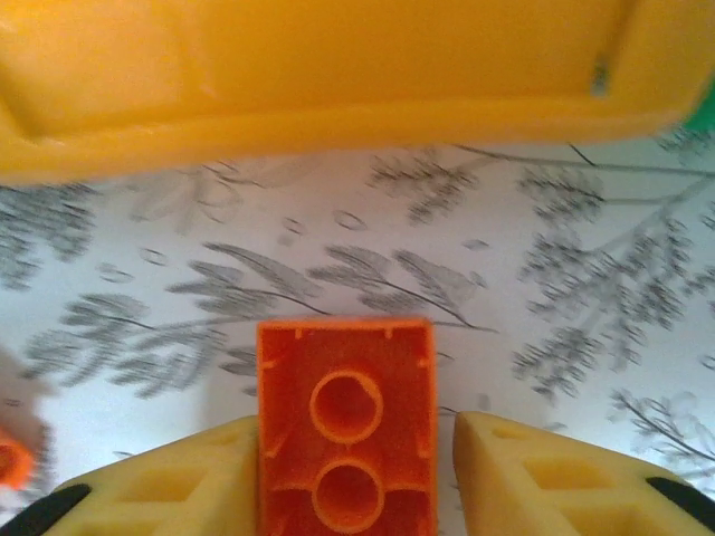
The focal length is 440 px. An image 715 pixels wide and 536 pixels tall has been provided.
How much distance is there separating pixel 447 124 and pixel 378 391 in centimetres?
4.9

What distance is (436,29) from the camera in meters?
0.060

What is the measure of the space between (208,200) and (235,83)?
4.4 cm

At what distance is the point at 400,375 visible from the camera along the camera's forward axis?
0.289 feet

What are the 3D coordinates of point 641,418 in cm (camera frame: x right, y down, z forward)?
(6.2, 3.3, 9.6)

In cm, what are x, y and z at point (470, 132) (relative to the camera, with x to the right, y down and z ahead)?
(1.8, -2.2, 7.1)

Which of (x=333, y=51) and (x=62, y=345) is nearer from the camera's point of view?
(x=333, y=51)

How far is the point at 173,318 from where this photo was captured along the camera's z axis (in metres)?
0.103

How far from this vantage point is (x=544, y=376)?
0.320ft

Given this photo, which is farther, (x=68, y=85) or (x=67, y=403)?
(x=67, y=403)

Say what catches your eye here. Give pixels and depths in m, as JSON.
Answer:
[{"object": "orange-yellow bin", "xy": [335, 67], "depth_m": 0.063}, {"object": "orange brick", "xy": [346, 367], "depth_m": 0.084}]

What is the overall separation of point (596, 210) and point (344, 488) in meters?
0.081

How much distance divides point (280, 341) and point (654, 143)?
0.094 meters

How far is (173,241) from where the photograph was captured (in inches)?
4.08

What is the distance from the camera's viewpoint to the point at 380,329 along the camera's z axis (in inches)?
3.36

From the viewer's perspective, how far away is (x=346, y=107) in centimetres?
6.7

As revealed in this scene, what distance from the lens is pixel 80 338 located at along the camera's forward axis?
0.341 ft
